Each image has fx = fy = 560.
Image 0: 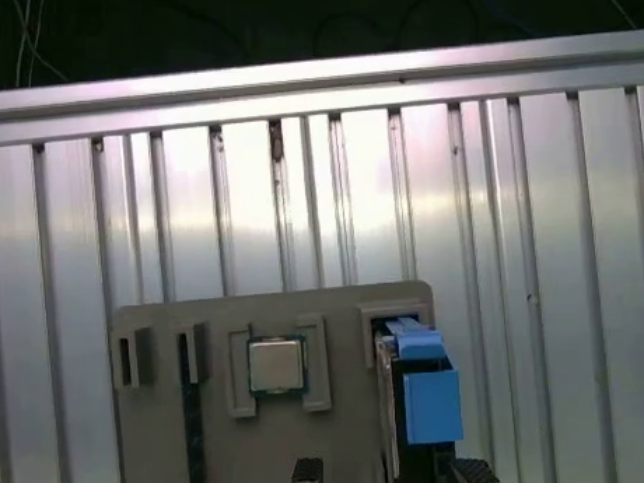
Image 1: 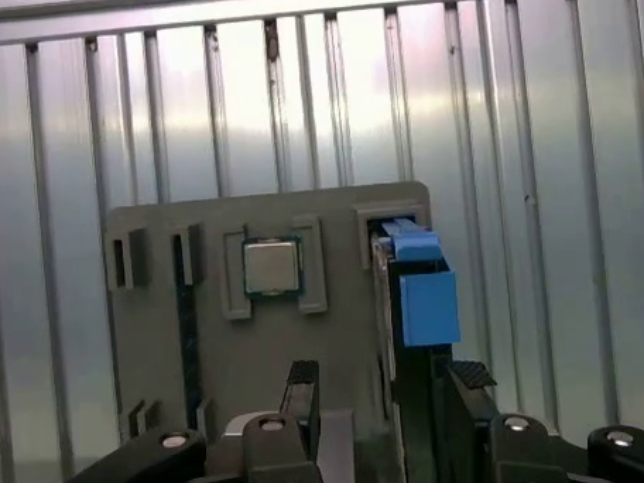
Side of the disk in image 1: right.
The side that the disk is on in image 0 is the right.
